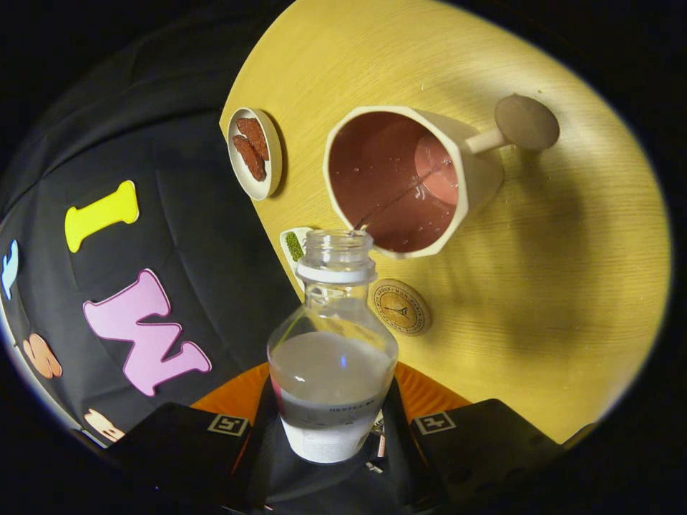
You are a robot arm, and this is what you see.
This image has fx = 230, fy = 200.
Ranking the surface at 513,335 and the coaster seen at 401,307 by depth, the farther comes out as the coaster seen at 401,307.
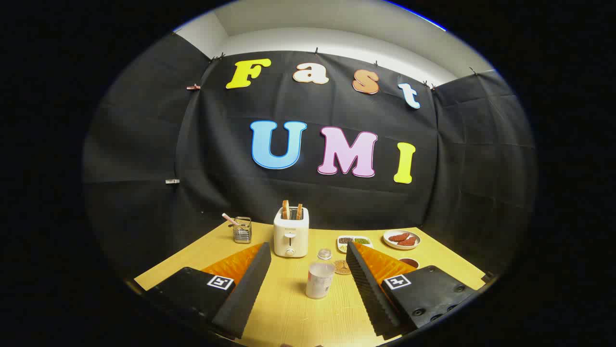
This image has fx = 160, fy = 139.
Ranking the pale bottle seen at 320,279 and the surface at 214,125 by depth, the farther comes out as the surface at 214,125.
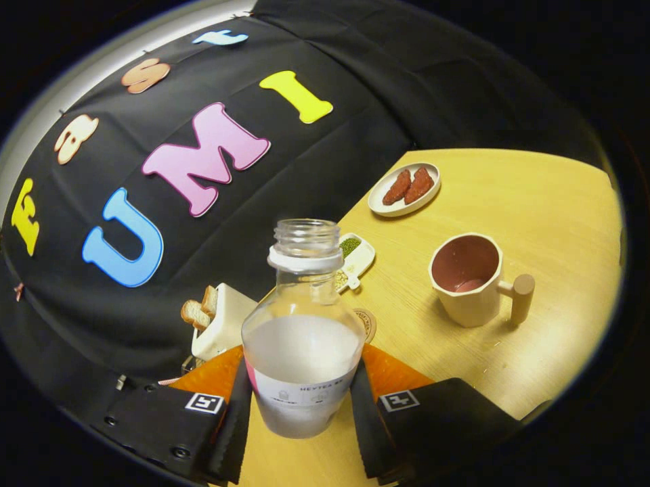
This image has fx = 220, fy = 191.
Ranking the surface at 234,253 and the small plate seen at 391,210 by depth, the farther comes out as the surface at 234,253.
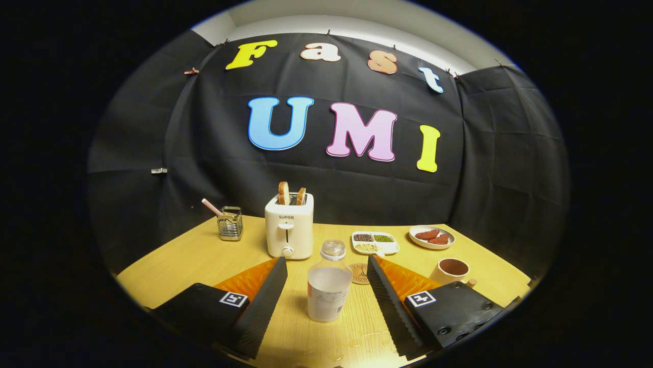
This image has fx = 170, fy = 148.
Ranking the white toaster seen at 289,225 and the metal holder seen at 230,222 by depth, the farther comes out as the metal holder.
